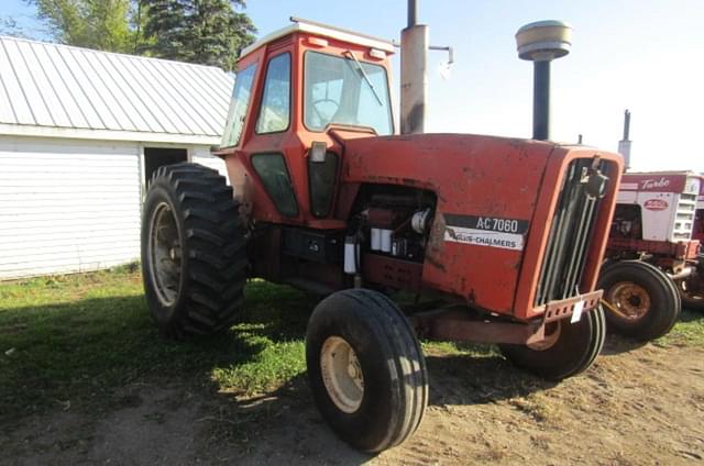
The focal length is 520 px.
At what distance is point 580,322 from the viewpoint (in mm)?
3809

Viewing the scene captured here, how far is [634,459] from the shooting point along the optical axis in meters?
2.94

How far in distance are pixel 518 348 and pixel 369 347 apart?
1.89 m

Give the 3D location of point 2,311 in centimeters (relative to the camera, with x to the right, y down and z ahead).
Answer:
(-398, 90, 589)

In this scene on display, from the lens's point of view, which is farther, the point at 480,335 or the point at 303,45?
the point at 303,45

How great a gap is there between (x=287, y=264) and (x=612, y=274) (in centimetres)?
352

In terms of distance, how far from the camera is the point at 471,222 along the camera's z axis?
2.94m

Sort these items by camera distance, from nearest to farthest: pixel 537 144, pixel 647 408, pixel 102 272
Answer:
pixel 537 144, pixel 647 408, pixel 102 272

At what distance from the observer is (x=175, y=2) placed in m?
22.6

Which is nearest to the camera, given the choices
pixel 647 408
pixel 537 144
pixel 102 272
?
pixel 537 144

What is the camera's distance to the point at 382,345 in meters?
2.72

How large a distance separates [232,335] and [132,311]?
1638 millimetres

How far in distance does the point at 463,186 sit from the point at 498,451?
5.04 feet

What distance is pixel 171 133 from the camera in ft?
30.7

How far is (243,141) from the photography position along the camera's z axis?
4.49 metres

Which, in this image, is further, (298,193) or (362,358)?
(298,193)

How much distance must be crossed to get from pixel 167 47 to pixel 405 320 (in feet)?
76.1

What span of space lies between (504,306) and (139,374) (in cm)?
283

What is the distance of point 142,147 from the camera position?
9312mm

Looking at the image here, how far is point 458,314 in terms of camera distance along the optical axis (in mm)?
3279

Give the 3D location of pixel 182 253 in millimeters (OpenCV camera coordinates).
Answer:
(-1352, 162, 4113)

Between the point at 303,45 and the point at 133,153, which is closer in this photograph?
the point at 303,45

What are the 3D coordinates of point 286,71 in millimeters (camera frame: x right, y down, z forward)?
(-515, -1267, 4066)
